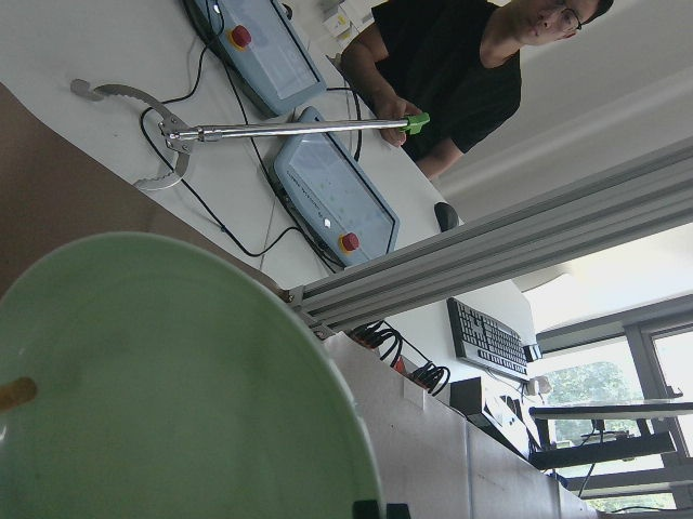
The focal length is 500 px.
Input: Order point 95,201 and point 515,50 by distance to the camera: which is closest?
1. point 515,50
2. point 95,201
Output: 2
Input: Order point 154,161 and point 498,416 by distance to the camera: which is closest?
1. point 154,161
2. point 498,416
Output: 1
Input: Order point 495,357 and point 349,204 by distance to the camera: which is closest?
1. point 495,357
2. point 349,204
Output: 2
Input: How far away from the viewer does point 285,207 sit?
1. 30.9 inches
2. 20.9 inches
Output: 1
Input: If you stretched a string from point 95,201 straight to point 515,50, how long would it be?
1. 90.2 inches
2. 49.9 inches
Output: 2
